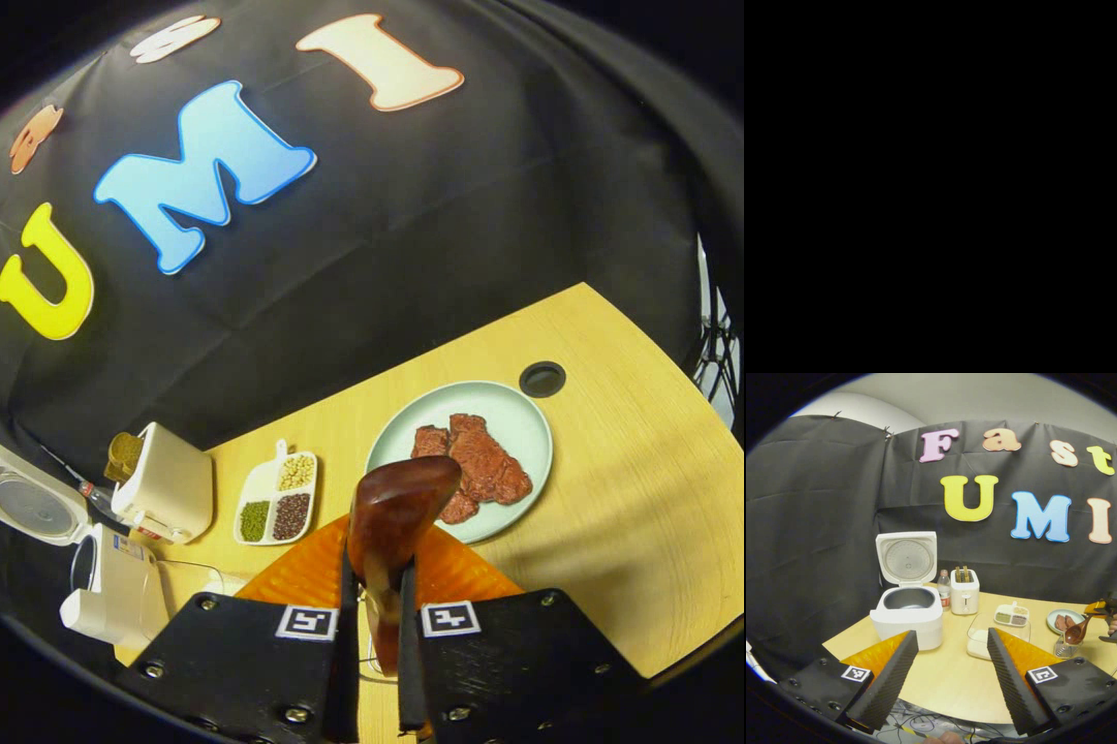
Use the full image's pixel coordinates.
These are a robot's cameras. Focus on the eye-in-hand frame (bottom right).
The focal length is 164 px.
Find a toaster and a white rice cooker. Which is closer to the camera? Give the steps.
Toaster: pixel (964, 592), depth ≈ 72.4 cm
White rice cooker: pixel (908, 615), depth ≈ 48.6 cm
Depths: 48.6 < 72.4
Answer: white rice cooker
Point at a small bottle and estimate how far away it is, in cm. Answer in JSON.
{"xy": [944, 590], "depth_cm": 77.8}
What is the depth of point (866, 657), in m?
0.084
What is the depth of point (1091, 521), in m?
0.703
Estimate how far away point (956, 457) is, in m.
0.892
